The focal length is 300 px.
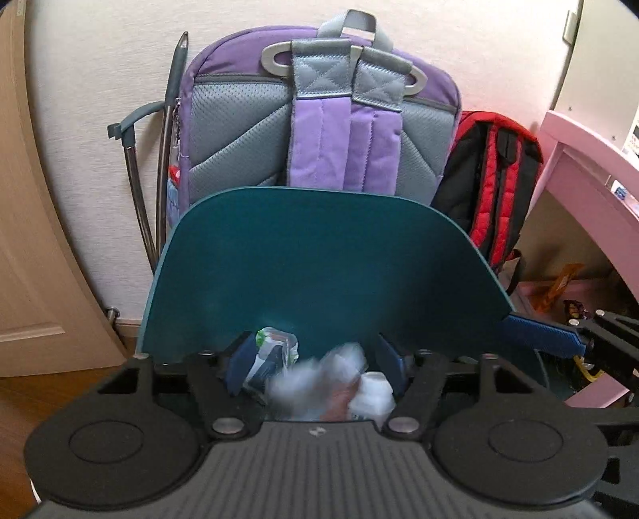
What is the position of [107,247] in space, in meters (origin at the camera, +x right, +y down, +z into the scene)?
(-0.469, -0.038, 0.553)

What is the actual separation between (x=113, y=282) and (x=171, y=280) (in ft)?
2.067

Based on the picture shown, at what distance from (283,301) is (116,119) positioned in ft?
1.368

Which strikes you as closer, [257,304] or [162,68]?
[257,304]

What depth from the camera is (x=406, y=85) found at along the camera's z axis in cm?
23.9

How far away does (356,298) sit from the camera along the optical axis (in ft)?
1.045

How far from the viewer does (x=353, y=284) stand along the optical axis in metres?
0.307

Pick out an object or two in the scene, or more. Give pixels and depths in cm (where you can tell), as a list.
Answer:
- small white bottle (374,393)
- teal bin (320,256): 28.1 cm

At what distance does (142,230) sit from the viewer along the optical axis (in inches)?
17.78

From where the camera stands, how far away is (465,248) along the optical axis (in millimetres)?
223

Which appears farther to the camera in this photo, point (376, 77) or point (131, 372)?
point (376, 77)

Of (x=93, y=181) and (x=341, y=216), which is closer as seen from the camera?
(x=341, y=216)

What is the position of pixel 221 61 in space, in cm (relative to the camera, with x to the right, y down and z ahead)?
(-8.0, -17.3, 20.2)

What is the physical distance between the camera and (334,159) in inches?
10.12

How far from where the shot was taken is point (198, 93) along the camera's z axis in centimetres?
21.9

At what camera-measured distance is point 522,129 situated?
1.344ft

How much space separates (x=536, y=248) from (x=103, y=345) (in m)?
1.301

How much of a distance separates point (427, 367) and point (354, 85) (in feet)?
0.771
